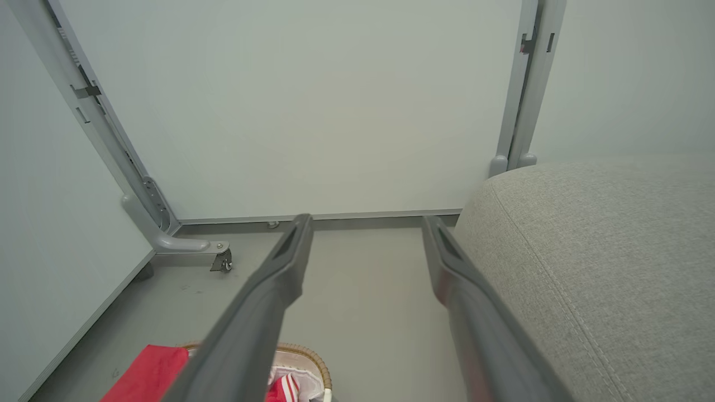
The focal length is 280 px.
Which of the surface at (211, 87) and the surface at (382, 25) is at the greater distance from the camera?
The surface at (211, 87).
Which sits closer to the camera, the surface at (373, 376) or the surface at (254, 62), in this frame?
The surface at (373, 376).
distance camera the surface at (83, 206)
Roughly 0.564 metres.
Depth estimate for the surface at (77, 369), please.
Roughly 0.559 metres.
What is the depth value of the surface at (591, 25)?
Roughly 0.510 metres.
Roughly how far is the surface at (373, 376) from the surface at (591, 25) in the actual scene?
Roughly 0.798 metres.
